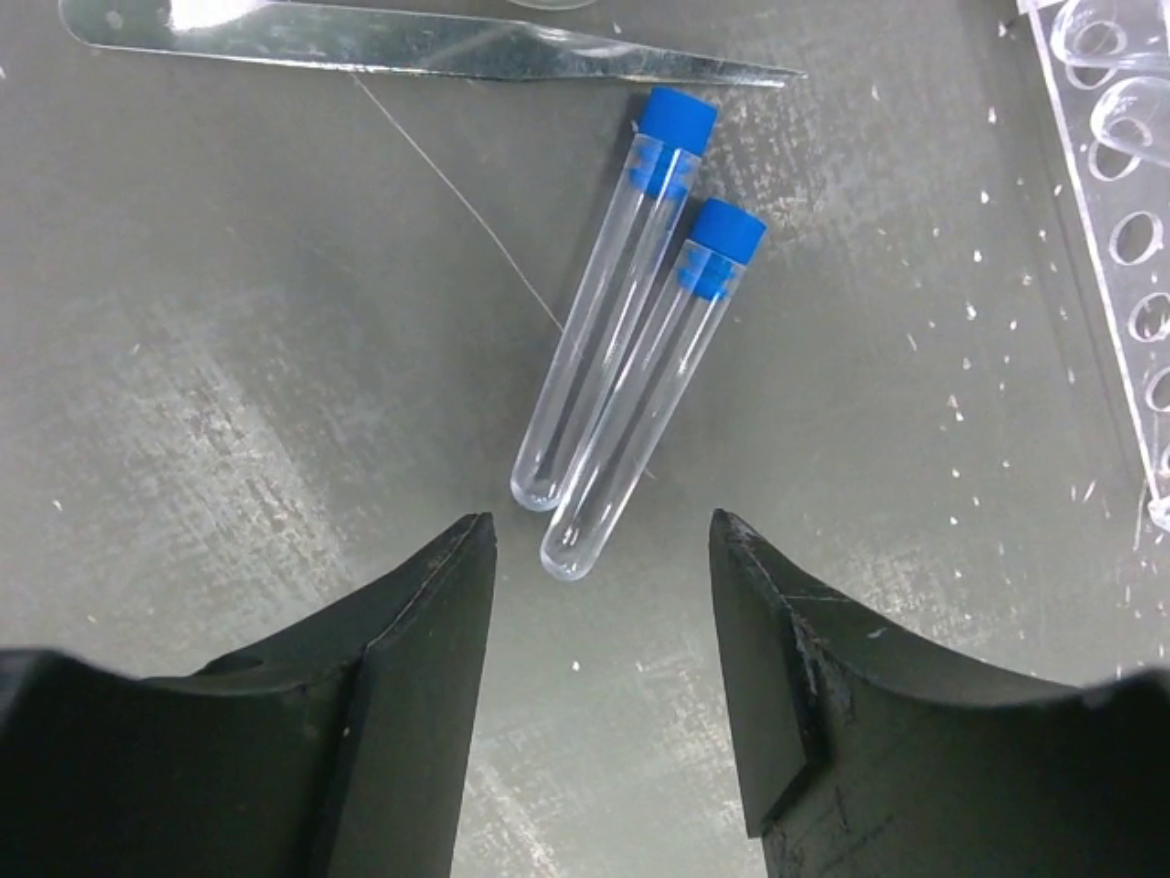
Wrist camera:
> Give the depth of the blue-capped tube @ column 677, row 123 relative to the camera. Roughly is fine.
12 cm.
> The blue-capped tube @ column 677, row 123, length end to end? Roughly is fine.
9 cm.
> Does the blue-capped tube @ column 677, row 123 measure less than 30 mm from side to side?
Yes.
